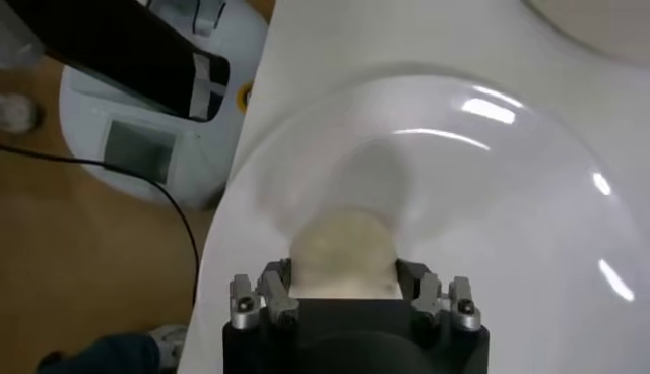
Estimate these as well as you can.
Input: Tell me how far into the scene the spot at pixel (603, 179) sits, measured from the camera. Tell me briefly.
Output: The distance from the camera to the spot at pixel (603, 179) is 239 millimeters.
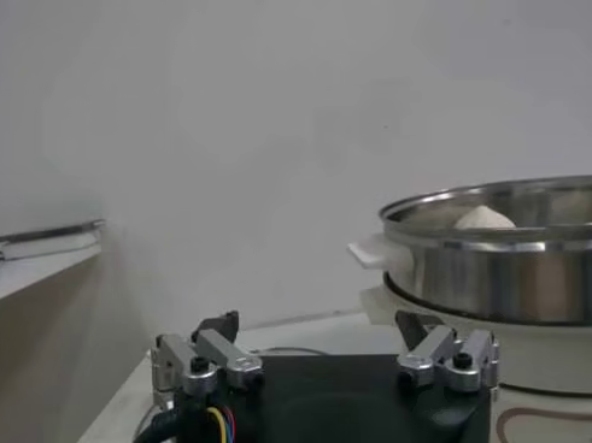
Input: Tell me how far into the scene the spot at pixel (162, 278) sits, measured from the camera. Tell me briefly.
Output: The distance from the camera to the spot at pixel (162, 278) is 729 millimeters.
